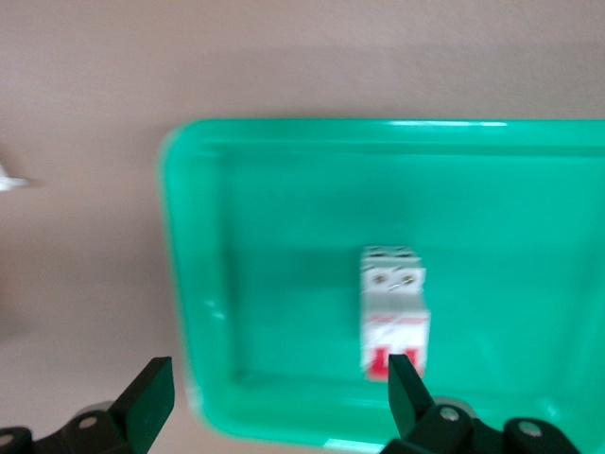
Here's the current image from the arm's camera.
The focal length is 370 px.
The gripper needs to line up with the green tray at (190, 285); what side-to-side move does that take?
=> left 2.8 inches
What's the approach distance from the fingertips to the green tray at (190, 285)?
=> 4.1 inches
